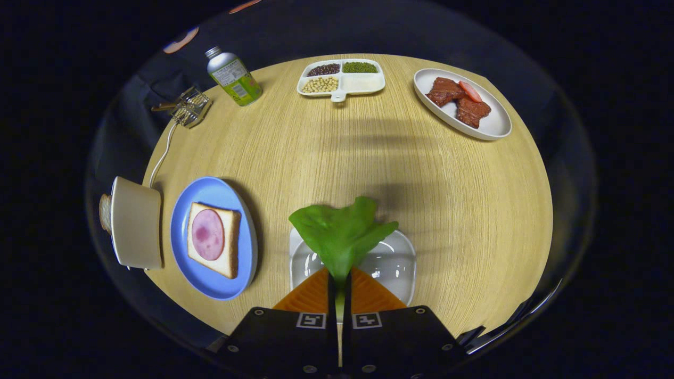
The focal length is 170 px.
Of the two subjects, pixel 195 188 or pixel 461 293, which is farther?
pixel 195 188

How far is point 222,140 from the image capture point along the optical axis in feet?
0.900

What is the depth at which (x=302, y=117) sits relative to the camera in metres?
0.256

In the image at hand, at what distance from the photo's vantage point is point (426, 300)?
15.0 centimetres

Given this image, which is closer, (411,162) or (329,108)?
(411,162)

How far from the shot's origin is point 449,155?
0.200 metres

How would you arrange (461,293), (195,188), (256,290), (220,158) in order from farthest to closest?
(220,158) > (195,188) > (256,290) > (461,293)

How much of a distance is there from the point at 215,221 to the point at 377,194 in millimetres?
215

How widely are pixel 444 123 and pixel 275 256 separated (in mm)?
323

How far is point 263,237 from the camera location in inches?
8.10

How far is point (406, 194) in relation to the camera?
0.195m

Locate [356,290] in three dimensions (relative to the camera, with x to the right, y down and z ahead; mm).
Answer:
(13, 76, 96)

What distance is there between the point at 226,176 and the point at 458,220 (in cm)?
34.3

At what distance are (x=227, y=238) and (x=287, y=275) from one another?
9.5 centimetres

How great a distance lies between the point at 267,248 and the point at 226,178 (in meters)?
0.148

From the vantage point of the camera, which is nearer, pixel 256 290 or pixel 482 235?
pixel 482 235

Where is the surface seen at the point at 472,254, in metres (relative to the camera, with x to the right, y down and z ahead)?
(0.171, 0.092, 0.156)

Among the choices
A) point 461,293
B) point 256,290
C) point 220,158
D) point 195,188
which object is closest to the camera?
point 461,293

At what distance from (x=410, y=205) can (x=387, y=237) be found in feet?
0.175

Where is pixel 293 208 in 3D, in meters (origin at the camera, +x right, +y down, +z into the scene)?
(-0.055, 0.027, 0.212)

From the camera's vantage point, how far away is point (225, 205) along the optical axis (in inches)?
8.34

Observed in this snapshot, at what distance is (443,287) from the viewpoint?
0.496ft

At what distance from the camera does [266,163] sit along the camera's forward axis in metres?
0.239
